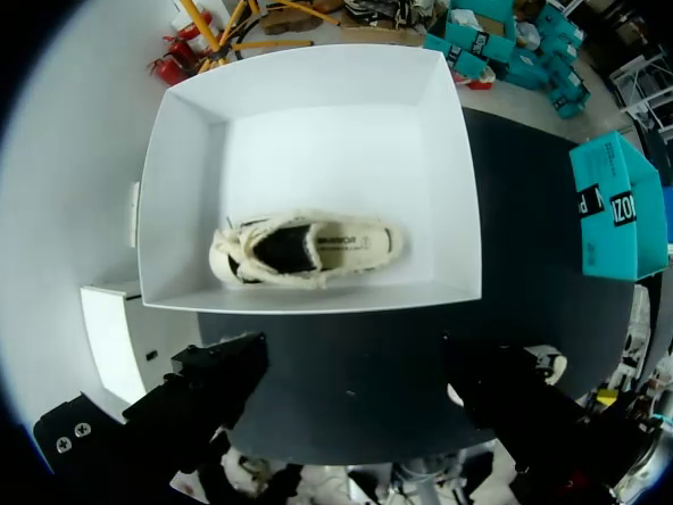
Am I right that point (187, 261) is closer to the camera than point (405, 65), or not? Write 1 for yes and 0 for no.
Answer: 0
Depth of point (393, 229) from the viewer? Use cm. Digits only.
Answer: 29.8
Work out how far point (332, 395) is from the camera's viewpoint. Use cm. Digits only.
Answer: 34.4
